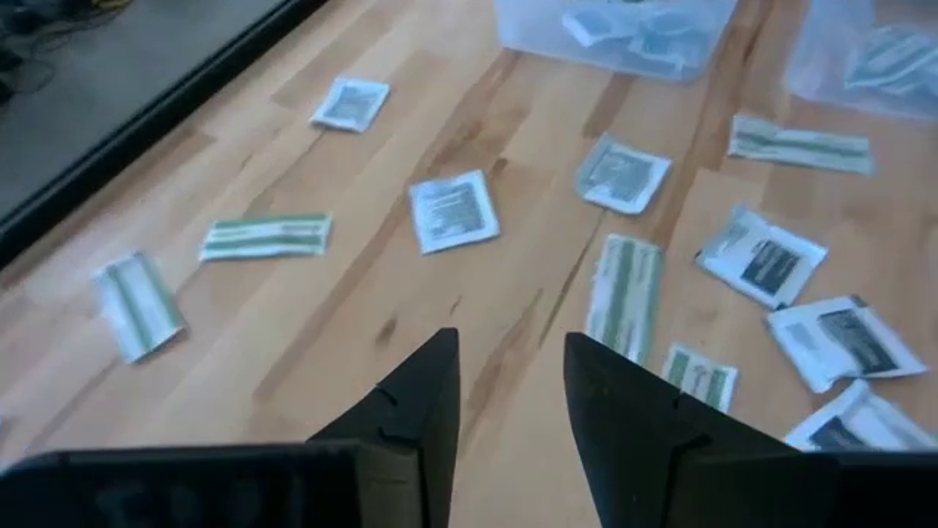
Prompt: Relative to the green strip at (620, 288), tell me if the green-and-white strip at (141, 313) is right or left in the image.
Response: left

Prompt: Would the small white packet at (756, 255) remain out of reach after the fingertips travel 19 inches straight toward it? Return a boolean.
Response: False

